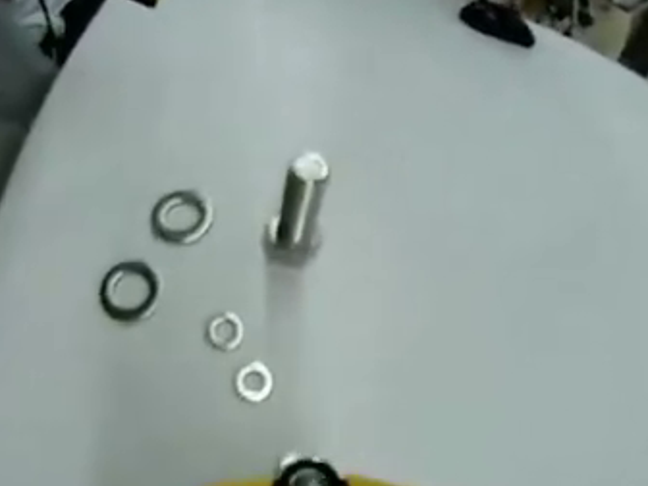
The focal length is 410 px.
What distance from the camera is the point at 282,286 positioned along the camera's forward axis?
217 mm

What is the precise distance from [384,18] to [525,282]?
312 millimetres

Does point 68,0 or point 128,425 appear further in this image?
point 68,0

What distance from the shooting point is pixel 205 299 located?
20.5 cm

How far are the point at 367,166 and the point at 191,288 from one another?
14.0cm

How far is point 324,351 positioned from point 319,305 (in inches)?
1.00

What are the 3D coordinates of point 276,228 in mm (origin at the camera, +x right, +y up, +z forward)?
(-25, 8, 221)

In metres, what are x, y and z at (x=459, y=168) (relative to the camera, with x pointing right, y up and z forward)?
(0.101, 0.057, 0.290)

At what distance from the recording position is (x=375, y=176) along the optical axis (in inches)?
10.58

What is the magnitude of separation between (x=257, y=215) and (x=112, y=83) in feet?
0.581

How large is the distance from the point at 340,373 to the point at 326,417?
24 millimetres

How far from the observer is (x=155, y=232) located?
0.220m

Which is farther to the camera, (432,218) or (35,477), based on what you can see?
(432,218)

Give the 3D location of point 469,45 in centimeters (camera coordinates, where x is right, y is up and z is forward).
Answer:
(16.4, 22.7, 40.2)

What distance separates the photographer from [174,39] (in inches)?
12.54

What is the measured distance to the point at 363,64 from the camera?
33.6 cm

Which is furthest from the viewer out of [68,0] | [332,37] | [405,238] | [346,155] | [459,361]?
[68,0]

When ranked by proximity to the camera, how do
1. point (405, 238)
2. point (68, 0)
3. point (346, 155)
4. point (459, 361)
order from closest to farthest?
1. point (459, 361)
2. point (405, 238)
3. point (346, 155)
4. point (68, 0)

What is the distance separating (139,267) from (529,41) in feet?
1.682

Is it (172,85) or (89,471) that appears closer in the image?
(89,471)

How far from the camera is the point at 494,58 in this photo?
400 mm

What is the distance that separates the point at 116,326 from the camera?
18.8 cm

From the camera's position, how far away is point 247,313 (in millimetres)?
206
